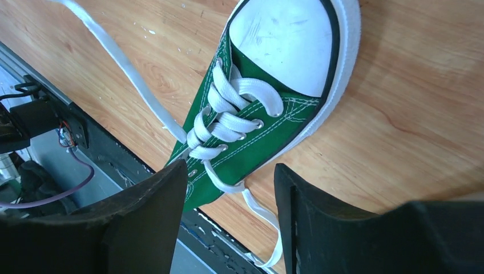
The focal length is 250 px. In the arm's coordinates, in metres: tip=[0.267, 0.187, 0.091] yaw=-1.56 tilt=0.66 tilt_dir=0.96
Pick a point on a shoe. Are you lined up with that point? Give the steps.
Shoe: at (271, 91)
Where the gripper would land, going straight down: (261, 137)
Offset right in the picture ~ 0.011 m
Offset up in the picture ~ 0.040 m
Picture right, in the arm's axes = (cos(yaw), sin(yaw)) = (cos(-1.56), sin(-1.56)) = (0.011, -1.000)
Picture up, in the arm's axes = (-sin(yaw), cos(yaw)) = (1.000, 0.011)
Move = offset right * picture right + offset up * picture up = 0.011 * (0.011, -1.000) + 0.040 * (1.000, 0.011) = (0.040, -0.011) m
Target = tip + move = (0.267, 0.187) + (0.040, -0.011) = (0.307, 0.176) m
Distance to move = sqrt(0.040**2 + (-0.011)**2) = 0.041 m
Lined up (within 0.02 m)? 0.041 >= 0.02, so no
